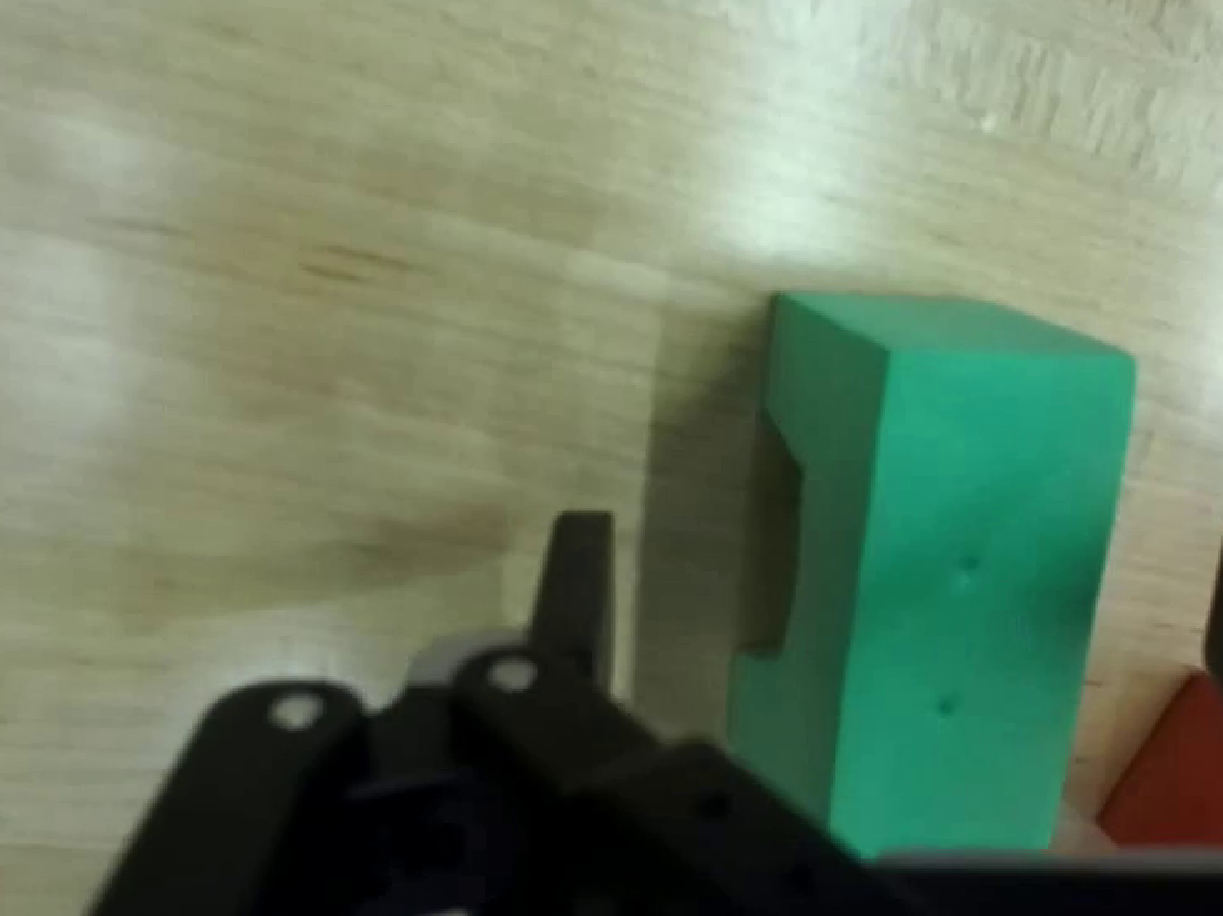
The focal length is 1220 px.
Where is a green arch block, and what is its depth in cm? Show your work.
Pixel: (983, 555)
Edges: (795, 564), (1096, 598)
Span in the image = √((1096 - 795)² + (598 - 564)²) = 303 px
Physical span ≈ 3.9 cm
Depth = focal length × physical span / span in the image = 1220 × 3.9 / 303 = 15.7 cm
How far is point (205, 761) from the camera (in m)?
0.101
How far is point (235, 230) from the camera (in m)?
0.152
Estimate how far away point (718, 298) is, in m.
0.176
